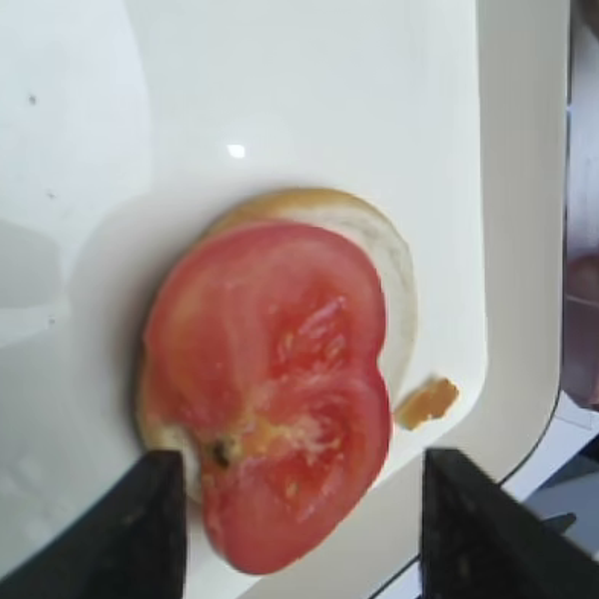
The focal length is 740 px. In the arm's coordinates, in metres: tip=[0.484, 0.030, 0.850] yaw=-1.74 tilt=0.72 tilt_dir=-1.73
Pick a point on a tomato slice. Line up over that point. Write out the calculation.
Tomato slice: pixel (269, 390)
Where the gripper would land: (128, 390)
Gap right in the picture ≈ 0.024 m
Gap up in the picture ≈ -0.001 m
Picture right, in the arm's axes = (cos(yaw), sin(yaw)) = (cos(-1.74), sin(-1.74)) = (-0.168, -0.986)
Picture up, in the arm's axes = (-sin(yaw), cos(yaw)) = (0.986, -0.168)
Move = gap right · picture right + gap up · picture up = 0.024 · (-0.168, -0.986) + (-0.001) · (0.986, -0.168) = (-0.005, -0.023) m
Target = tip + move = (0.484, 0.030) + (-0.005, -0.023) = (0.479, 0.007) m
Length of the move = √((-0.005)² + (-0.023)²) = 0.024 m
Lined up already (within 0.02 m)? 0.024 ≥ 0.02, so no
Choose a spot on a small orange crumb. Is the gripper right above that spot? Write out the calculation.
Small orange crumb: pixel (427, 401)
Where the gripper would land: (128, 390)
Gap right in the picture ≈ 0.109 m
Gap up in the picture ≈ -0.041 m
Picture right, in the arm's axes = (cos(yaw), sin(yaw)) = (cos(-1.74), sin(-1.74)) = (-0.168, -0.986)
Picture up, in the arm's axes = (-sin(yaw), cos(yaw)) = (0.986, -0.168)
Move = gap right · picture right + gap up · picture up = 0.109 · (-0.168, -0.986) + (-0.041) · (0.986, -0.168) = (-0.059, -0.101) m
Target = tip + move = (0.484, 0.030) + (-0.059, -0.101) = (0.425, -0.071) m
Length of the move = √((-0.059)² + (-0.101)²) = 0.117 m
Lined up (within 0.02 m)? 0.117 ≥ 0.02, so no
